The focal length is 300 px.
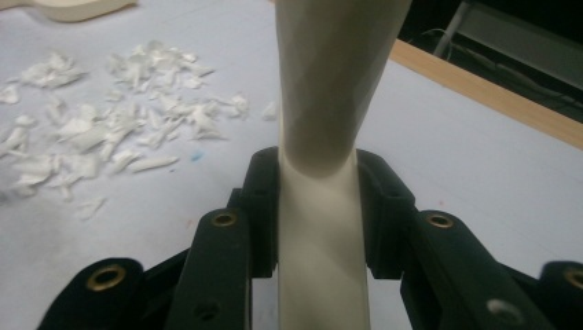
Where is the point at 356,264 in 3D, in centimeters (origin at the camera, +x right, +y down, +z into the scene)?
(1.8, 2.7, 8.1)

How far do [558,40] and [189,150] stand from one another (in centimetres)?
155.7

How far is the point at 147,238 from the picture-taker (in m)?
0.202

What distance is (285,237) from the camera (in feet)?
0.281

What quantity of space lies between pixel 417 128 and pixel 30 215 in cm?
33.0

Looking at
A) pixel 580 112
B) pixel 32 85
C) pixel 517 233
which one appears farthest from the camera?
pixel 580 112

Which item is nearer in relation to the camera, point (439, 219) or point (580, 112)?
point (439, 219)

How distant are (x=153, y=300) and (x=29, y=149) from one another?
0.245 meters

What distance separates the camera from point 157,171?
23.5 centimetres

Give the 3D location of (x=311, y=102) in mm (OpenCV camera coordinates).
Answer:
(5, -16, 76)

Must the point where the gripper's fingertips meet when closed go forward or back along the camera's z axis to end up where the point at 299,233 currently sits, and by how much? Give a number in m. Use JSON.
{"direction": "back", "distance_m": 0.026}

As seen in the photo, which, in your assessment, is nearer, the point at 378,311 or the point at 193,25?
the point at 378,311

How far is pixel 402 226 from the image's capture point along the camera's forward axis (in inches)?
3.06

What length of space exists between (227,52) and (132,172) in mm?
183

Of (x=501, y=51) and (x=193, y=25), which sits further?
(x=501, y=51)

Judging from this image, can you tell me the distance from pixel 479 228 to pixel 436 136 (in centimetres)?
10.0

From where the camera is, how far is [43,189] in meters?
0.214

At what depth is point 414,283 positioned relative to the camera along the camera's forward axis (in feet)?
0.233

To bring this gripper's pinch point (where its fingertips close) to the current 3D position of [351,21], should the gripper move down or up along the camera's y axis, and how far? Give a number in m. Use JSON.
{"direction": "up", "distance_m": 0.034}

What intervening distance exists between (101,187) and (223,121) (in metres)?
0.112

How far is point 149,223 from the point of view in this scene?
209mm

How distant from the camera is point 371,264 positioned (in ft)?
0.279

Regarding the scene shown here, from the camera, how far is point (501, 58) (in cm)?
133.9

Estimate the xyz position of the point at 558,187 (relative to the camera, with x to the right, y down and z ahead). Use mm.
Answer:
(251, 21, 278)

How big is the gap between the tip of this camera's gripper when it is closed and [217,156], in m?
0.157

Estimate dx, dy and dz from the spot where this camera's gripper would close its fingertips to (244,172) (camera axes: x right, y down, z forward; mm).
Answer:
(-47, 0, 133)

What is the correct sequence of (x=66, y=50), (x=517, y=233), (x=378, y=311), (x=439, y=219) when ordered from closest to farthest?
(x=439, y=219), (x=378, y=311), (x=517, y=233), (x=66, y=50)
